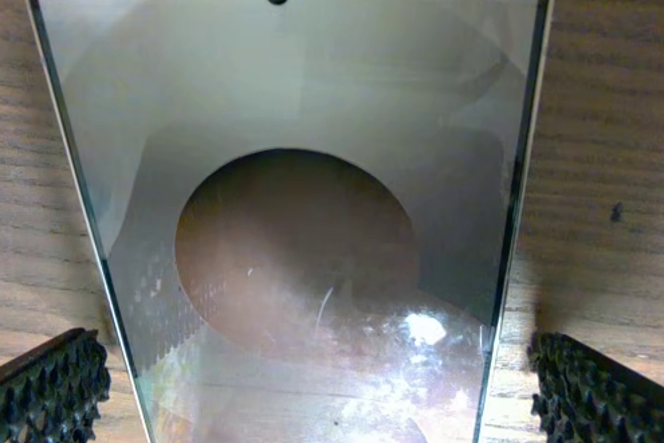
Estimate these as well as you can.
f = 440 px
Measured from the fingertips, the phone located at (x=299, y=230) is 0.03 metres away.
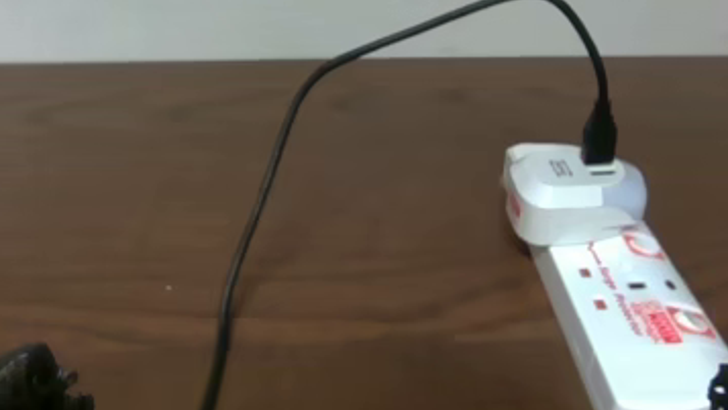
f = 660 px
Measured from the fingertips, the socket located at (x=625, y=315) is 0.24 metres away.
